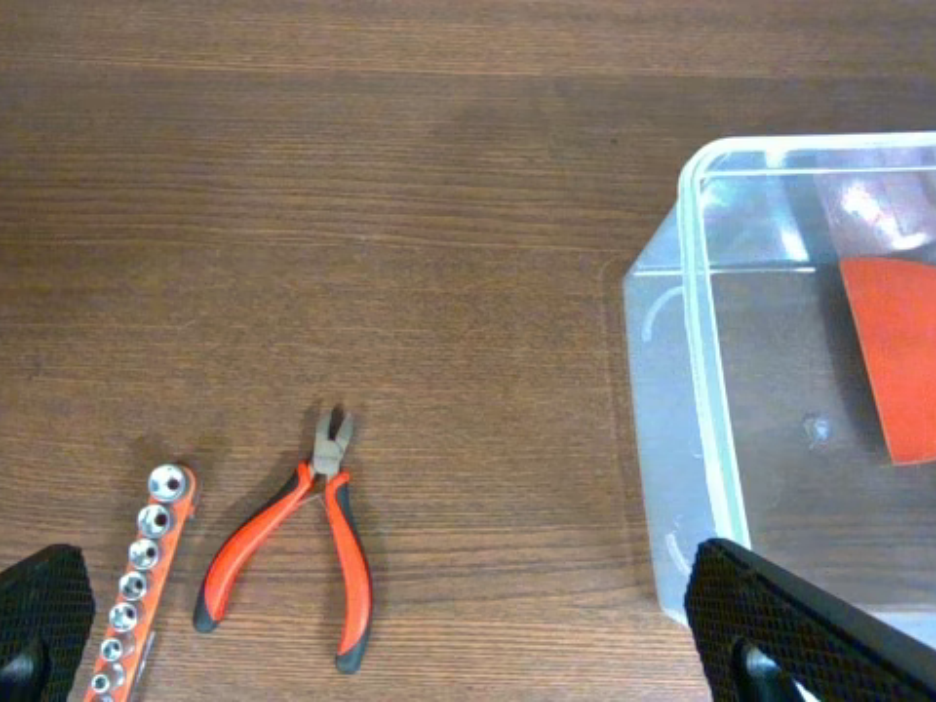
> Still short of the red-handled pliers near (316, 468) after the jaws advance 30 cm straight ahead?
no
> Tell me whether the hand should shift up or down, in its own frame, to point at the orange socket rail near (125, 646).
down
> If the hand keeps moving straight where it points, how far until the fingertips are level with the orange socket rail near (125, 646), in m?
0.110 m
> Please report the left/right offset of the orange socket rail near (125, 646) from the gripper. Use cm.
left by 11.1 cm
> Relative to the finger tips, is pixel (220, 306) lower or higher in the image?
higher
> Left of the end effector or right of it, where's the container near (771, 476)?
right
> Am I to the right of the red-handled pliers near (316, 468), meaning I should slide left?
yes
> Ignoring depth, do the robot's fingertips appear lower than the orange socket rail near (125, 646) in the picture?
no
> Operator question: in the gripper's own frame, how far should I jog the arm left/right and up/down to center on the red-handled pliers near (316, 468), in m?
left by 0.034 m, then down by 0.098 m
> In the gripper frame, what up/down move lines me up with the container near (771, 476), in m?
down by 0.106 m
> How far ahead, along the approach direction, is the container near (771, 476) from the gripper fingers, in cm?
16.4 cm
